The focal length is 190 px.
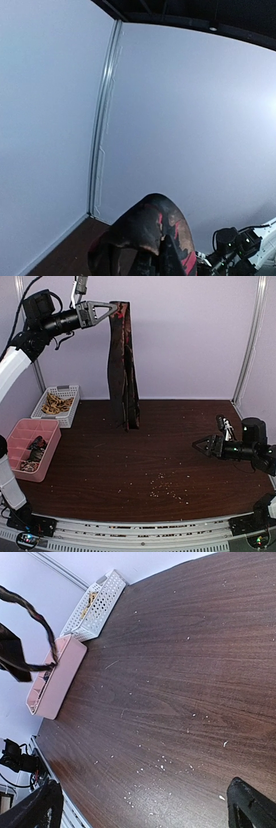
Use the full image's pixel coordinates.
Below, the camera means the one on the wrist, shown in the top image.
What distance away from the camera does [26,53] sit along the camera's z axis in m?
0.418

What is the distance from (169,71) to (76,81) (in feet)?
1.178

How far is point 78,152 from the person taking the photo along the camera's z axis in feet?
2.562

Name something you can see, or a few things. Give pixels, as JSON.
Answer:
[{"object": "tie", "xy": [150, 227]}]

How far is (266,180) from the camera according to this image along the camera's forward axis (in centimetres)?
66.7

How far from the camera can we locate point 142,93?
0.787 metres

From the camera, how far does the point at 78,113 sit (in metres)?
0.719

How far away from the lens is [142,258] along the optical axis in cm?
6.8

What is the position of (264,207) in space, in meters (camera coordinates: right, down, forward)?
(0.552, 0.304, 0.685)

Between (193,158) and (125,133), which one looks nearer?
(193,158)

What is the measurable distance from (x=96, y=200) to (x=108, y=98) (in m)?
0.525

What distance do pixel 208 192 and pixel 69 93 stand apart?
0.675m

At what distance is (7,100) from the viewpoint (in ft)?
1.329

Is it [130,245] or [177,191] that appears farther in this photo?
[177,191]

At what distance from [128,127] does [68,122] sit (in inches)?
10.46

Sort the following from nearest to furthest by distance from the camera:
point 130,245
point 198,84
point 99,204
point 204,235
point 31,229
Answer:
point 130,245
point 31,229
point 198,84
point 204,235
point 99,204

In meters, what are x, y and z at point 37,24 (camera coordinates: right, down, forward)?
(-0.273, -0.301, 0.412)

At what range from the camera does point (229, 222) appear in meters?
0.752
